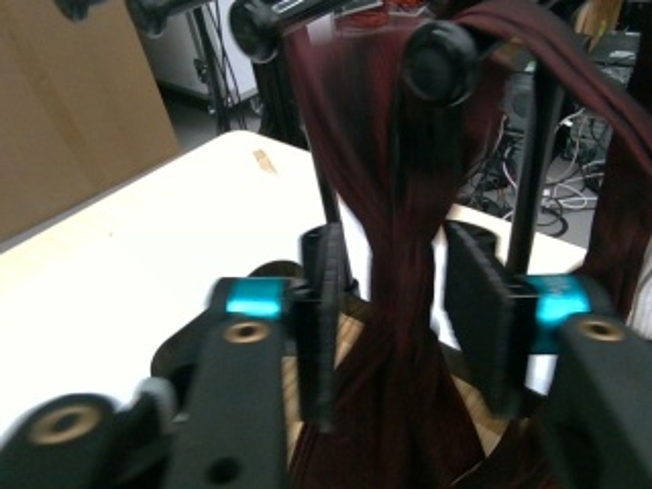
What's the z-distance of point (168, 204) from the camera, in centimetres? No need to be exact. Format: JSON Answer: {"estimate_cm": 39}
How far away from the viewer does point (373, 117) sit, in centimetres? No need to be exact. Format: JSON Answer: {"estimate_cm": 11}
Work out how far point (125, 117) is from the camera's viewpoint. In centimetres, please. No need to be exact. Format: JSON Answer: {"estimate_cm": 170}
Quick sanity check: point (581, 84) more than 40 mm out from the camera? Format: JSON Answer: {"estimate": true}
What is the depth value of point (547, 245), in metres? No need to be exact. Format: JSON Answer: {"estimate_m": 0.32}
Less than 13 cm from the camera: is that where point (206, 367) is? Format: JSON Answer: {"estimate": true}
